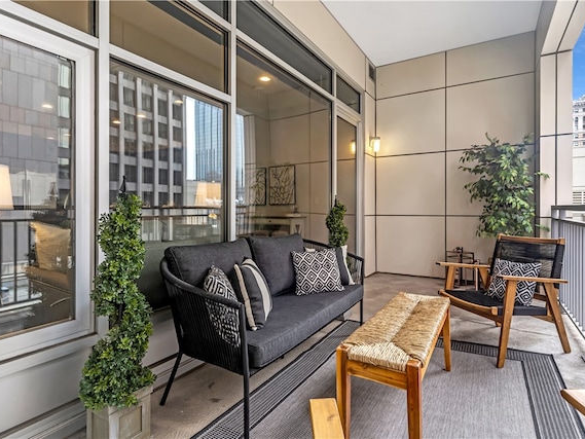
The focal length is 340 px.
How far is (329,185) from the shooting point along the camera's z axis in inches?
180

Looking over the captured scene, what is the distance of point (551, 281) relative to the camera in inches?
98.2

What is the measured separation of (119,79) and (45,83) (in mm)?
417

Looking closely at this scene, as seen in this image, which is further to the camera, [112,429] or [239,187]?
[239,187]

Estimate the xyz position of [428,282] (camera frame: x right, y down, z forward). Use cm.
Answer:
(214, 99, 527)

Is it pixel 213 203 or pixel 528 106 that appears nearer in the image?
pixel 213 203

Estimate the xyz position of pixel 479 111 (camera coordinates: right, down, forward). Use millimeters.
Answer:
(2871, -1657, 5116)

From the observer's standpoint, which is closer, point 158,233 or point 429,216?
point 158,233

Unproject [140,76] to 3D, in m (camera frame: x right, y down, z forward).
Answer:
(-0.99, -0.93, 2.21)

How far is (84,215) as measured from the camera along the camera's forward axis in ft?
6.17

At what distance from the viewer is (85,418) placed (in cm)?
184

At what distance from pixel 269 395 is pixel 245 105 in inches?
94.7

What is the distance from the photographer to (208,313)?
183cm

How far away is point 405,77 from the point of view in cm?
569

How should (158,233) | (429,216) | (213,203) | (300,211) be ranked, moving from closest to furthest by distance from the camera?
(158,233)
(213,203)
(300,211)
(429,216)

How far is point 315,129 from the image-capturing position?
14.4 ft

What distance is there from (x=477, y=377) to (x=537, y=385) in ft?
1.15

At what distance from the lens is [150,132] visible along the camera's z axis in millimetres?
2290

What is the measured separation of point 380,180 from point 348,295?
357 centimetres

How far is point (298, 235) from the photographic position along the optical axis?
3.29 metres

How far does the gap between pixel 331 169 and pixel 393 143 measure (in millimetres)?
1866

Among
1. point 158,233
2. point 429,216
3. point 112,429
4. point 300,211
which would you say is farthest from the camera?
point 429,216

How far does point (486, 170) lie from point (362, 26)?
8.59 feet
